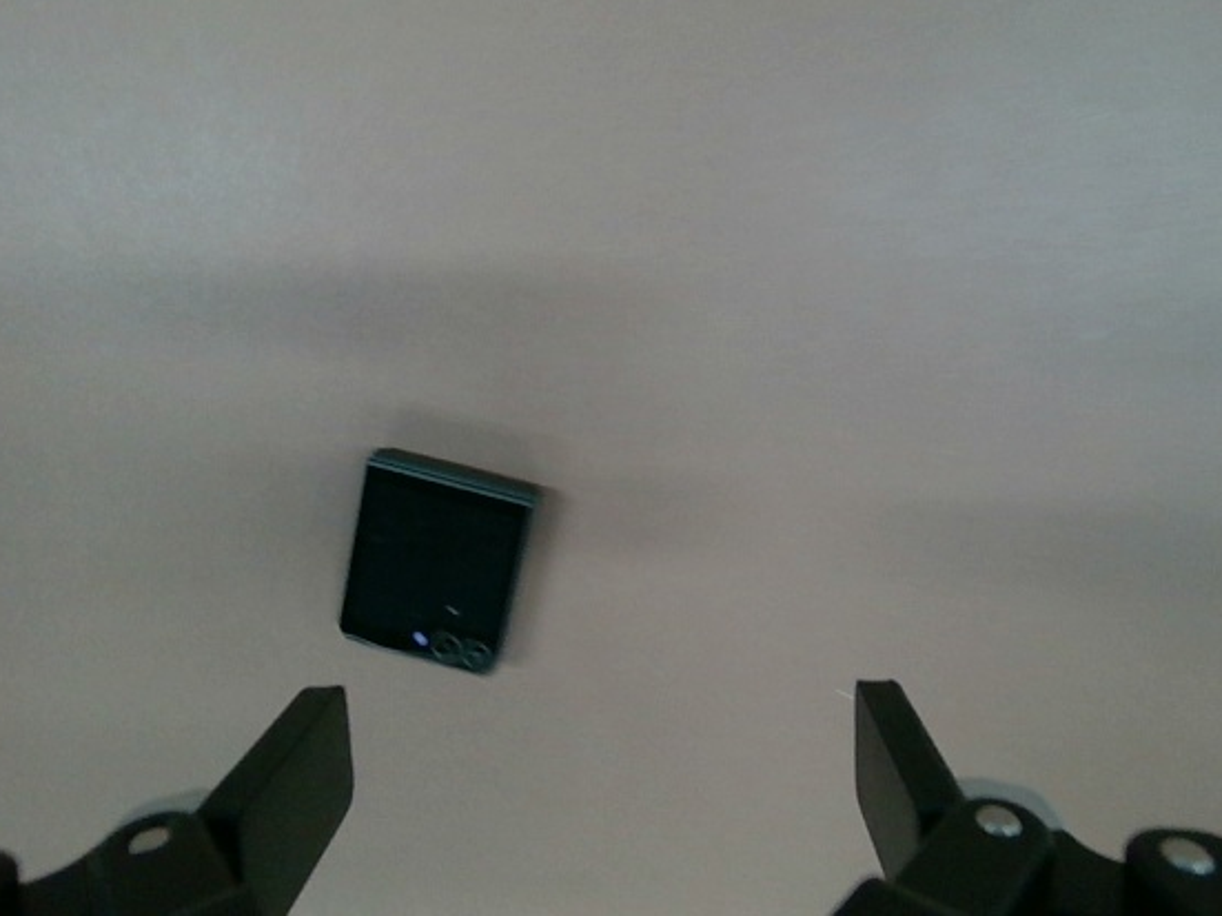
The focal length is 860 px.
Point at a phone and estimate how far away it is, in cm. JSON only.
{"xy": [438, 562], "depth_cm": 35.5}
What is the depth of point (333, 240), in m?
0.348
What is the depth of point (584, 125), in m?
0.333
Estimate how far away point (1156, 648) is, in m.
0.352
